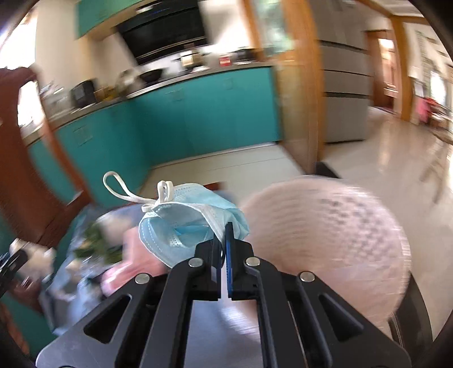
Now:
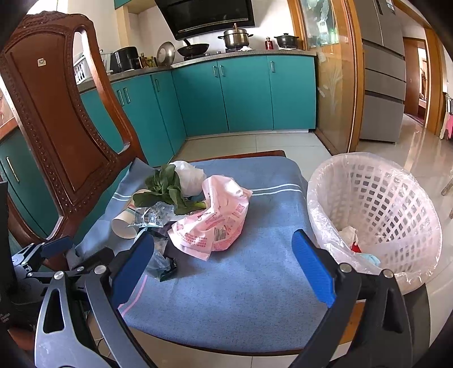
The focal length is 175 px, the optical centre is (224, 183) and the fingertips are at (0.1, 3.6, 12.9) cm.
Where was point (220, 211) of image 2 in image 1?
[136, 263]
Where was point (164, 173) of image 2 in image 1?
[93, 228]
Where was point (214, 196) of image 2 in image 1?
[131, 248]
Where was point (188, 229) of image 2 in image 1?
[112, 279]
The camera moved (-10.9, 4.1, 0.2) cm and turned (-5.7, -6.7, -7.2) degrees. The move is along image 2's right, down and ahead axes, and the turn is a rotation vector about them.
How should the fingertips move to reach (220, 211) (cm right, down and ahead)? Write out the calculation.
Same point in image 1: (136, 263)
Lens distortion: too large to triangulate
Depth by eye ≈ 22.8 cm
Right of the camera = (x − centre x) × depth ÷ focal length = (220 − 224) × 22.8 ÷ 175 = -0.5 cm
Down from the camera = (y − centre y) × depth ÷ focal length = (211 − 183) × 22.8 ÷ 175 = 3.6 cm
Offset = (right, down, depth) − fingertips = (-0.5, 3.6, 22.8) − (0.1, 3.6, 12.9) = (-0.6, 0.0, 9.9) cm
Would the fingertips close on that exact spot? no
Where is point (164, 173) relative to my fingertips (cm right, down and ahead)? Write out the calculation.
Same point in image 1: (93, 228)
Lens distortion: too large to triangulate
Depth by eye ≈ 25.8 cm
Right of the camera ≈ -9.1 cm
Down from the camera ≈ -1.7 cm
Offset = (right, down, depth) − fingertips = (-9.1, -1.7, 25.8) − (0.1, 3.6, 12.9) = (-9.2, -5.3, 12.9) cm
Would the fingertips close on that exact spot? no
